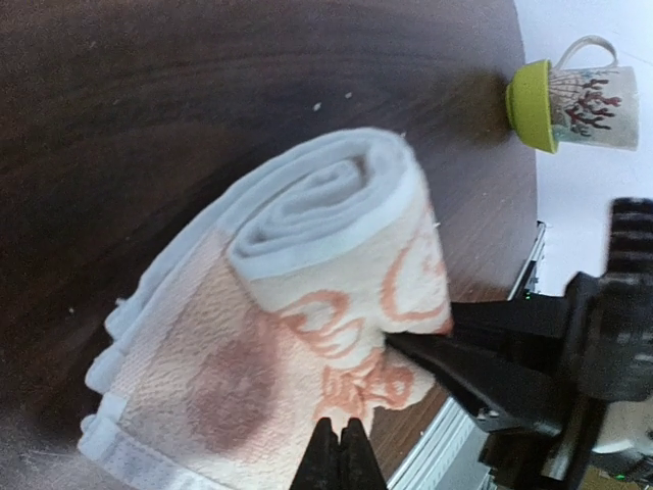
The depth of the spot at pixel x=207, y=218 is 97mm.
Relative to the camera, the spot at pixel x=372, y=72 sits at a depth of 156mm.
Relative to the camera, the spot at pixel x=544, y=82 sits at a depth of 270mm.
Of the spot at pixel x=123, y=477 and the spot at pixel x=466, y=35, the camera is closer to the spot at pixel x=123, y=477.
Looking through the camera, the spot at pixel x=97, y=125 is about 76mm away.
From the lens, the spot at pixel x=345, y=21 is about 137mm away.
